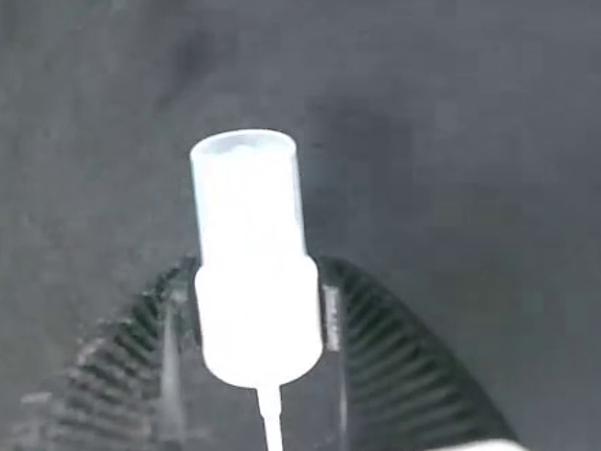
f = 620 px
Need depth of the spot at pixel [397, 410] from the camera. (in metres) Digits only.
0.093
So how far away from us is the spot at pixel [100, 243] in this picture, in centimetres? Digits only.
14.6
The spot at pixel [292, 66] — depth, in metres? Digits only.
0.128
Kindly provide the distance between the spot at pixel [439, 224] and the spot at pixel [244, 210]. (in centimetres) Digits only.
5.6
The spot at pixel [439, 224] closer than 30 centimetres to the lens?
Yes
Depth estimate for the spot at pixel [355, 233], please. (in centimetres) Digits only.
14.6
